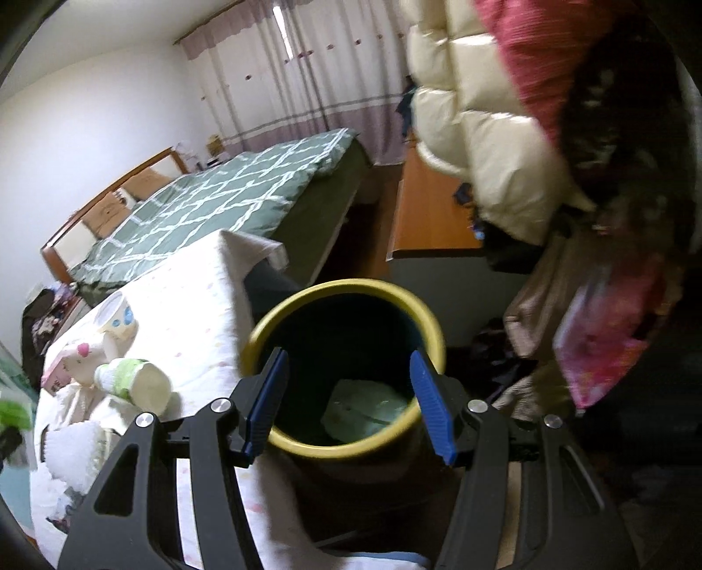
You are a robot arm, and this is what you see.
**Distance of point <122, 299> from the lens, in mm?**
313 millimetres

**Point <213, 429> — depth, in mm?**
61 millimetres

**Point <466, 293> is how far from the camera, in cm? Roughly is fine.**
62 centimetres

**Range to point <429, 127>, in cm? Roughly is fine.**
29 centimetres

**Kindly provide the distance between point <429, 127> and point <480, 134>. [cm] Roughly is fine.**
10 centimetres

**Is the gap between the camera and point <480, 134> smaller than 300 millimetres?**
Yes

